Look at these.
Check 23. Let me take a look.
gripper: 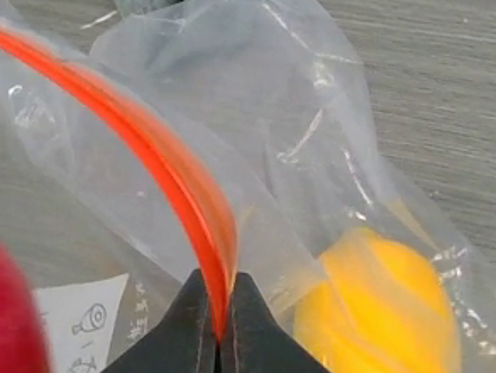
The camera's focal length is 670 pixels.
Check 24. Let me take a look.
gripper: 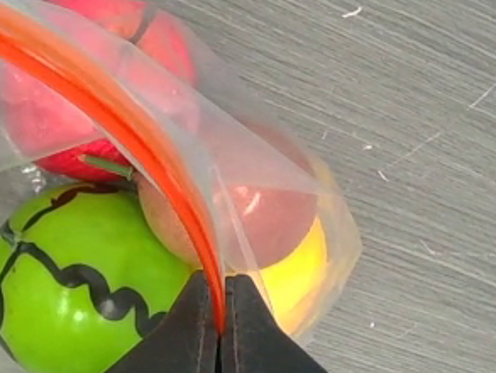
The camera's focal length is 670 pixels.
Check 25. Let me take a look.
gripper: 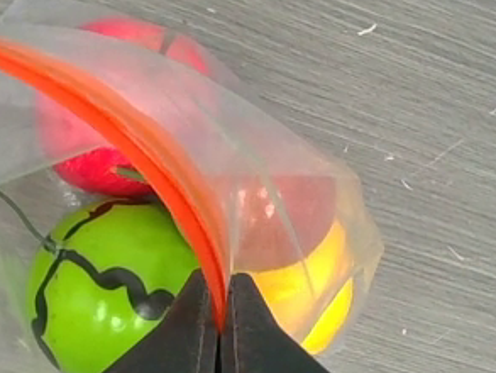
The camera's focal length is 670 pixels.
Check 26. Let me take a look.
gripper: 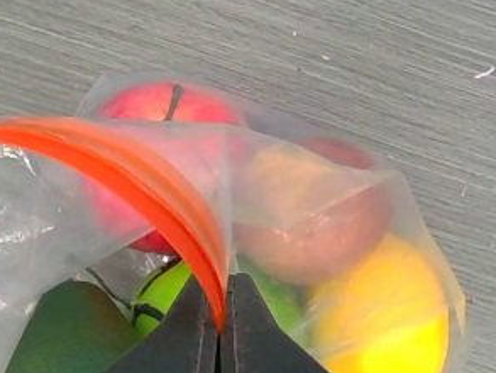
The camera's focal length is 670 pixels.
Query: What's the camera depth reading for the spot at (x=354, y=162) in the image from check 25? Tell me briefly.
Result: Close to 14.4 inches.
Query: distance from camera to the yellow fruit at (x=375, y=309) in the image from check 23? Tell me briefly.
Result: Maybe 10.1 inches.
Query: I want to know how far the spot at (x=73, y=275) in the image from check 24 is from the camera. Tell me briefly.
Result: The spot at (x=73, y=275) in the image from check 24 sits about 9.3 inches away.
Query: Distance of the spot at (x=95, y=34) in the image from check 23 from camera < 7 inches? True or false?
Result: False
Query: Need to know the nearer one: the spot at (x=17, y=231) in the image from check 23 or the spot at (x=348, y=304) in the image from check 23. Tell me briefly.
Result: The spot at (x=348, y=304) in the image from check 23 is closer to the camera.
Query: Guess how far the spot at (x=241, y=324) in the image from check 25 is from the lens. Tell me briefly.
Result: It's roughly 4.3 inches from the lens.
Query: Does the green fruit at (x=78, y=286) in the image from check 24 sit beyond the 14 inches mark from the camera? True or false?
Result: False
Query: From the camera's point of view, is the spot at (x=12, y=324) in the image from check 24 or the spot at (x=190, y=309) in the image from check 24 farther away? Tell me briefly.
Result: The spot at (x=12, y=324) in the image from check 24 lies farther out.
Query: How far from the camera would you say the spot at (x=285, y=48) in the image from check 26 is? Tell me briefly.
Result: That's 14.4 inches.
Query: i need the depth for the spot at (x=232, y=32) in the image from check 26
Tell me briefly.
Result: I'd estimate 14.5 inches.
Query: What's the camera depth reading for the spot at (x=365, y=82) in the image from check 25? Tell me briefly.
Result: Its depth is about 14.7 inches.
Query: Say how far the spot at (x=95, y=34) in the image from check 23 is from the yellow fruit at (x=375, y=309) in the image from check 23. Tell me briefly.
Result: 9.3 inches or so.
